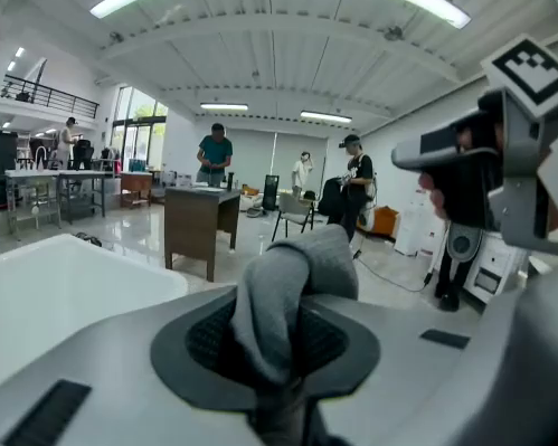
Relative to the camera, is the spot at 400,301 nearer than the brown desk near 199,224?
no
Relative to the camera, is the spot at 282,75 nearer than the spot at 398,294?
no
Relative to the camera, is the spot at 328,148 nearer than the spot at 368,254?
no
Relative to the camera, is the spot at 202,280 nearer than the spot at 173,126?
yes
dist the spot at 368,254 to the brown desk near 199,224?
8.6 ft
